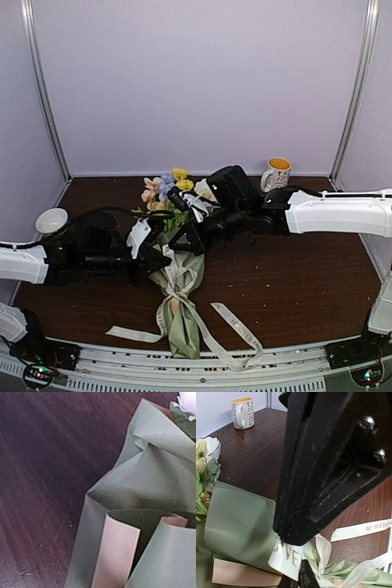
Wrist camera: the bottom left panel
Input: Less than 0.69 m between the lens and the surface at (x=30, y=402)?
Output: Yes
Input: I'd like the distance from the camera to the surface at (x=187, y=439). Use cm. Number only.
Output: 17.4
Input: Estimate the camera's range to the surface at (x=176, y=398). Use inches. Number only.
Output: 12.9
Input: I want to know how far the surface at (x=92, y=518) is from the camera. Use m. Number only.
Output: 0.207
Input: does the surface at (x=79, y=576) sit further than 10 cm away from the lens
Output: Yes
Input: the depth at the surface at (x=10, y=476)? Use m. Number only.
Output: 0.351
